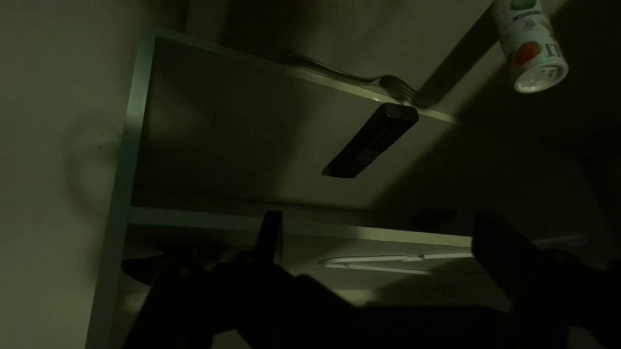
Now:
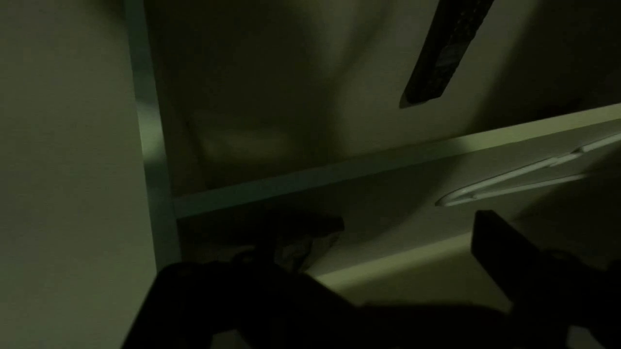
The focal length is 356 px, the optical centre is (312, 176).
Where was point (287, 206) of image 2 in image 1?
[212, 237]
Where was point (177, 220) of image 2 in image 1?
[128, 224]
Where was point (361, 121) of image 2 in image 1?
[287, 174]
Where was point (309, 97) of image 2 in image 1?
[253, 144]
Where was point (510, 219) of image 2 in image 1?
[375, 289]
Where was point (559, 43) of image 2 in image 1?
[445, 171]
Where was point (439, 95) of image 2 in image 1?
[352, 177]
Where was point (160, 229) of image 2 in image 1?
[113, 227]
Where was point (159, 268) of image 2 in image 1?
[103, 257]
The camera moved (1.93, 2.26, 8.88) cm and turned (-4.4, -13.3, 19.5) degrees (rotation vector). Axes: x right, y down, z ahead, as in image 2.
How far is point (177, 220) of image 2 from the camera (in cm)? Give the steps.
Same point in image 1: (128, 224)
Lens distortion: small
Corrected for the turn = (128, 224) rotated by (4.4, 13.3, -19.5) degrees = (242, 234)
Parallax in x = 242 − 177 = 65 px
Pixels from centre = 242 − 312 = -70 px
Depth = (focal length × move right − pixels from centre × move ahead) / parallax = (356 × 1.93 − (-70) × 8.88) / 65 = (687.08 − (-621.6)) / 65 = 1308.68 / 65 = 20.1 cm
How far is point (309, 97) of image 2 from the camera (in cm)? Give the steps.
Same point in image 1: (253, 144)
Lens distortion: small
Corrected for the turn = (253, 144) rotated by (4.4, 13.3, -19.5) degrees = (323, 125)
Parallax in y = 125 − 97 = 28 px
Pixels from centre = 125 − 176 = -51 px
Depth = (focal length × move down − pixels from centre × move ahead) / parallax = (356 × 2.26 − (-51) × 8.88) / 28 = (804.56 − (-452.88)) / 28 = 1257.44 / 28 = 44.9 cm
